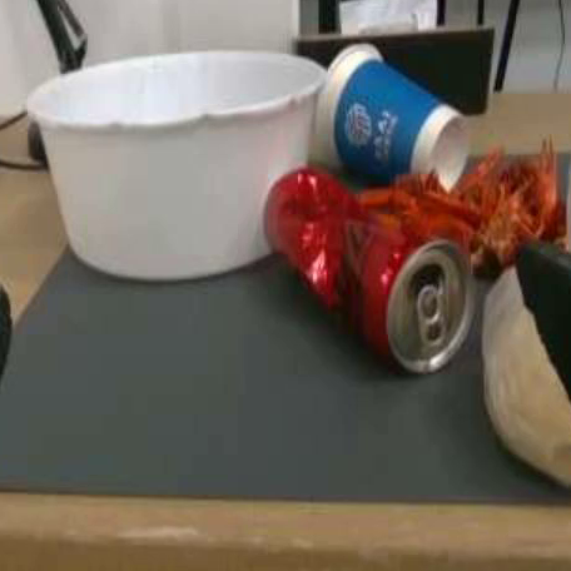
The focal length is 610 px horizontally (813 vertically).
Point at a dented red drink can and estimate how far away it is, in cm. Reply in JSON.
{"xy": [402, 288], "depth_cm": 29.7}
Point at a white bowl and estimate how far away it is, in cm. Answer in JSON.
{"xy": [168, 147], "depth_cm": 37.4}
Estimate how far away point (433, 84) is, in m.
0.724
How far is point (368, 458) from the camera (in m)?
0.264
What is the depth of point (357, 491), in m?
0.248
